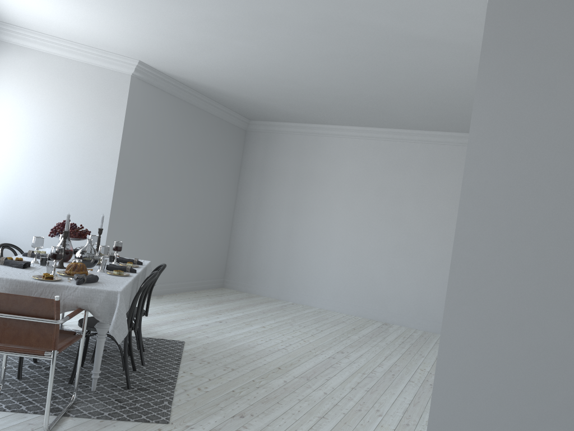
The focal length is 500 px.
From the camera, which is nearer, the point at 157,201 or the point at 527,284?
the point at 527,284

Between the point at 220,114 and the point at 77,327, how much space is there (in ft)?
15.6

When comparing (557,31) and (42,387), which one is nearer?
(557,31)

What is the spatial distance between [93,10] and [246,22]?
1.66 m

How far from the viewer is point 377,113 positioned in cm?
772

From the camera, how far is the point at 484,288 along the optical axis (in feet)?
6.48

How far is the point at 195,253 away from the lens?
8881mm

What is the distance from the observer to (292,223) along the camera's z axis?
944cm

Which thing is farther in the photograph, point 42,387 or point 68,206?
point 68,206

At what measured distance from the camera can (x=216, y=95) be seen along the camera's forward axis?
321 inches

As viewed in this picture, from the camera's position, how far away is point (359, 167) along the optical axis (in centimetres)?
900

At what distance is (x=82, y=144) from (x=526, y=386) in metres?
6.15

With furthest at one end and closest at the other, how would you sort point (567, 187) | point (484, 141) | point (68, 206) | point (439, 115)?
point (439, 115) > point (68, 206) > point (484, 141) > point (567, 187)

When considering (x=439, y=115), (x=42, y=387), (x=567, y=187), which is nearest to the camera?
(x=567, y=187)

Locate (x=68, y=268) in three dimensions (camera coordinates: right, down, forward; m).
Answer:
(-1.61, 0.39, 3.66)

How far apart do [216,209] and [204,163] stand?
98 cm

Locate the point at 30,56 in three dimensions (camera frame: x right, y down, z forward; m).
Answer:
(-3.23, -1.99, 6.26)

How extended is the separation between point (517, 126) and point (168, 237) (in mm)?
6782

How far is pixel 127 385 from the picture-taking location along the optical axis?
12.7ft

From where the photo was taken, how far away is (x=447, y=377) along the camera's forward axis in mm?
2006

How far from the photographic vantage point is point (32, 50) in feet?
20.5

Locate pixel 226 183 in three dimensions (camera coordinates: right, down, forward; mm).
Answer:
(-1166, -607, 9527)

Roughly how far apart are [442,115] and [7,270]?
6.02m
